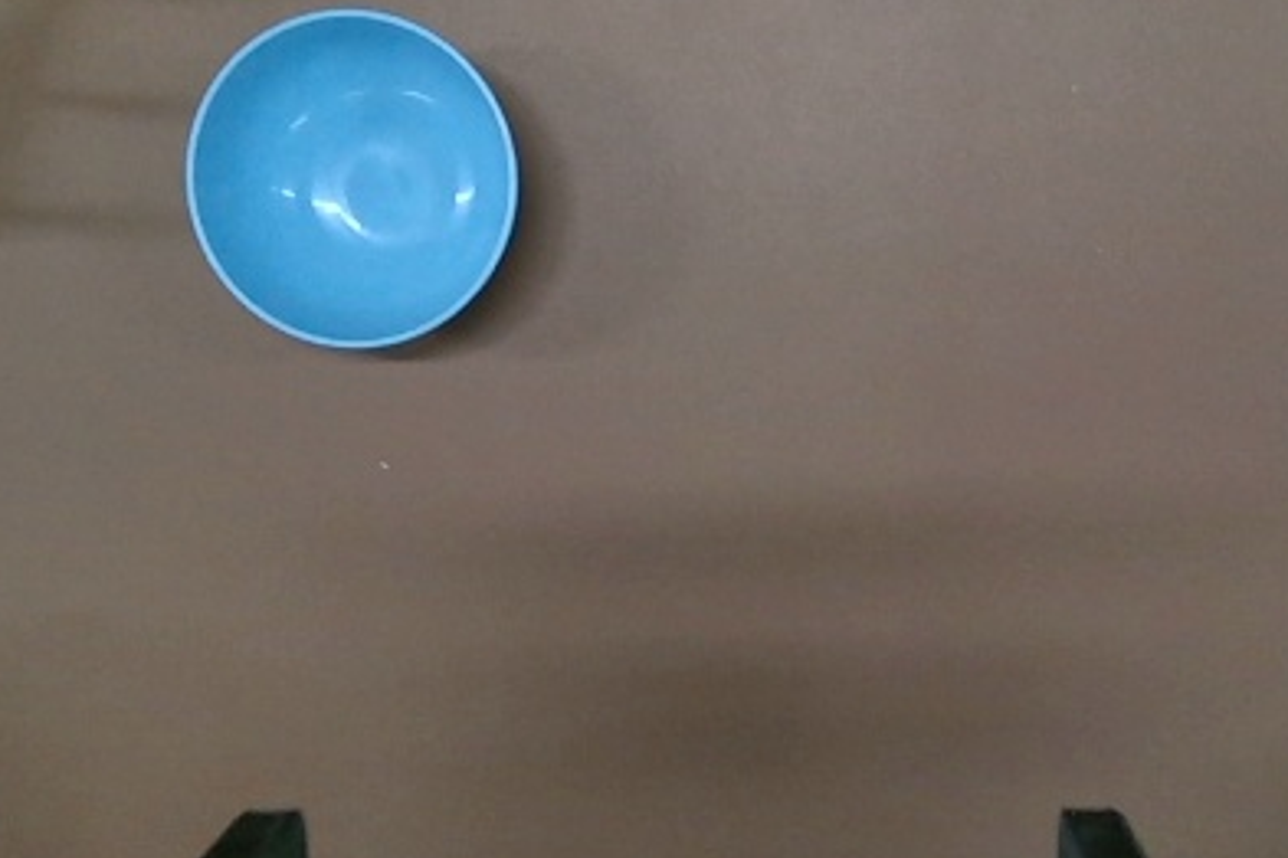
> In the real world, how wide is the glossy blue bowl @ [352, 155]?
roughly 13.2 centimeters
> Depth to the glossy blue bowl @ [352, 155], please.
roughly 54.7 centimeters
